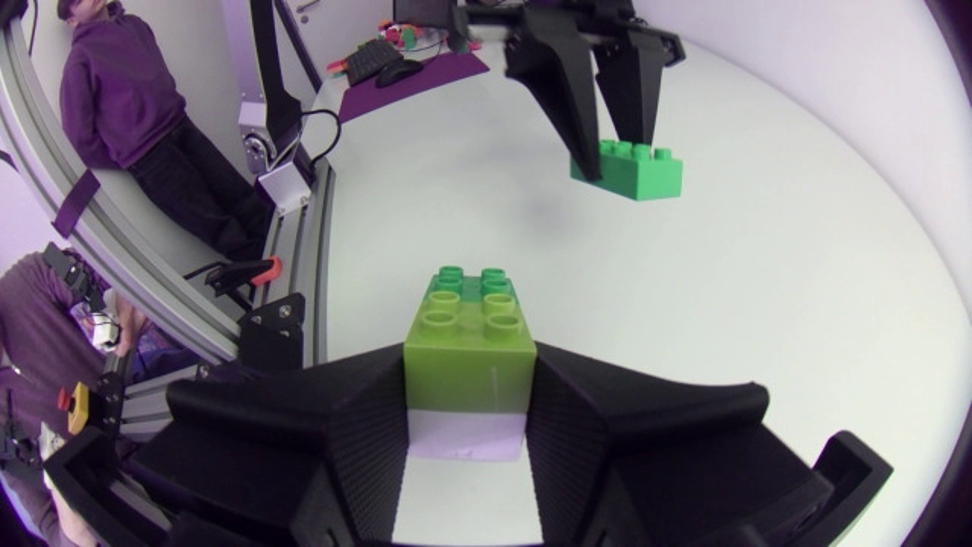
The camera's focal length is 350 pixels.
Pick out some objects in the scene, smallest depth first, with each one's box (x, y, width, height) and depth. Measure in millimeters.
black computer mouse: [375, 59, 49, 29]; 732 mm
purple mat: [339, 53, 150, 70]; 740 mm
black keyboard: [345, 40, 57, 45]; 915 mm

